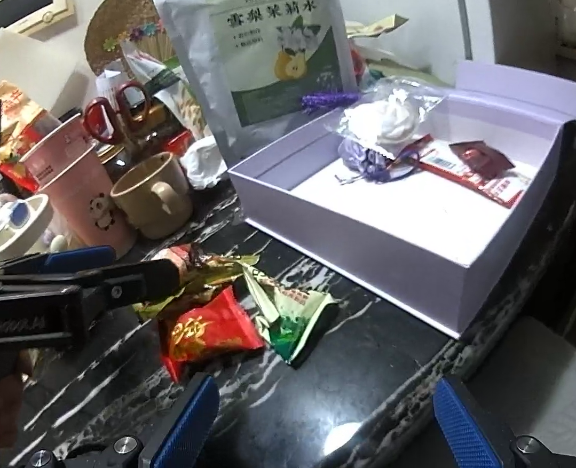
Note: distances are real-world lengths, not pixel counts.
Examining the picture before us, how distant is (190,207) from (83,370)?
0.213 m

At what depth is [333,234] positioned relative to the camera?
20.9 centimetres

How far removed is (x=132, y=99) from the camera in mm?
446

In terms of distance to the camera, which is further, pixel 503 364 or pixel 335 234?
pixel 503 364

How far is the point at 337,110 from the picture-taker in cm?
33.8

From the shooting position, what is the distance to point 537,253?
0.191 m

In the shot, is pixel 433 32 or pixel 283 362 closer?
pixel 283 362

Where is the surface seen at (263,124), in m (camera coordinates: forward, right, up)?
(0.356, -0.029, 0.124)

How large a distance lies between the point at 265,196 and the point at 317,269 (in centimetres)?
6.9

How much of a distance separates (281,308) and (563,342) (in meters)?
0.456

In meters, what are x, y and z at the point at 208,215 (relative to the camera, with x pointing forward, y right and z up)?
(0.367, -0.090, 0.023)

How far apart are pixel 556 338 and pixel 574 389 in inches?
3.61

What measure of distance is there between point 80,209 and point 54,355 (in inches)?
6.31

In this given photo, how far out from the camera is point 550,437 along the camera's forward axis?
25.4cm

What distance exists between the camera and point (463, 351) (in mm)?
159

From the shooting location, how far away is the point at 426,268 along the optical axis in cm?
15.4

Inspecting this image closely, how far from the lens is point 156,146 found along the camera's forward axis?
0.410 meters

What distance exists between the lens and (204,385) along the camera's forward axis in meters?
0.105

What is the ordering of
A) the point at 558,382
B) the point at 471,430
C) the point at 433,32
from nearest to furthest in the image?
the point at 471,430, the point at 558,382, the point at 433,32

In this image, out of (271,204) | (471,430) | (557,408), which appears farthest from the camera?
(557,408)

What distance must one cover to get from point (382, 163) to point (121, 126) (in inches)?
11.29

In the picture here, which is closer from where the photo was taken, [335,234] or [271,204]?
[335,234]

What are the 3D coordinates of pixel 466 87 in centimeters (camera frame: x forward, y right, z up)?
(45.7, 28.5, 25.9)
